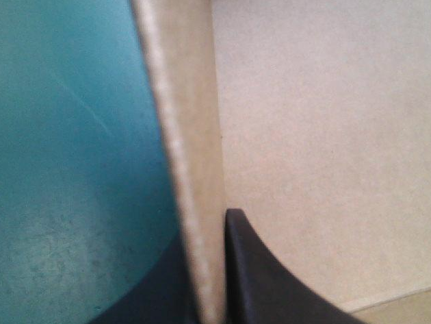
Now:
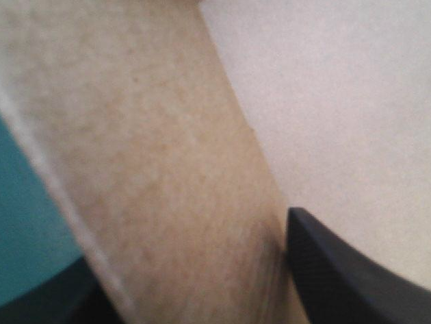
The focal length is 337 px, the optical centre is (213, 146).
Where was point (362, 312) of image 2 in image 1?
on the gripper
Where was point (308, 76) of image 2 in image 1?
[256, 117]
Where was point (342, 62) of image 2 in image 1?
[278, 110]
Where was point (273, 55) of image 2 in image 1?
[234, 102]
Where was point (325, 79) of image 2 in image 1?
[267, 119]
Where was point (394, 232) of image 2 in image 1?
[313, 227]
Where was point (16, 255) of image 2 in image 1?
[35, 237]
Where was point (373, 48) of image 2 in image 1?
[297, 102]
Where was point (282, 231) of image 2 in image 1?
on the gripper
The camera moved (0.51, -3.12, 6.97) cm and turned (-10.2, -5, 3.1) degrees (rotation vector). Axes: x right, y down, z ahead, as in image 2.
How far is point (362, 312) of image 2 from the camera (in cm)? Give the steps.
Match in image 1: it moves with the camera, so can't triangulate
Depth by eye ≈ 6.3 cm
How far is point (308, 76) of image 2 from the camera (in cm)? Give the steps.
Match in image 1: (256, 117)
Lens distortion: small
Without the rotation = (256, 117) rotated by (10.2, 5, -3.1) degrees = (285, 51)
Disparity in y = 51 - 76 = -25 px
Pixels from centre = 51 - 146 = -95 px
Depth = (focal length × move down - pixels from centre × move ahead) / disparity = (337 × (-3.12) - (-95) × 6.97) / (-25) = (-1051.44 - (-662.15)) / (-25) = -389.29 / (-25) = 15.6 cm
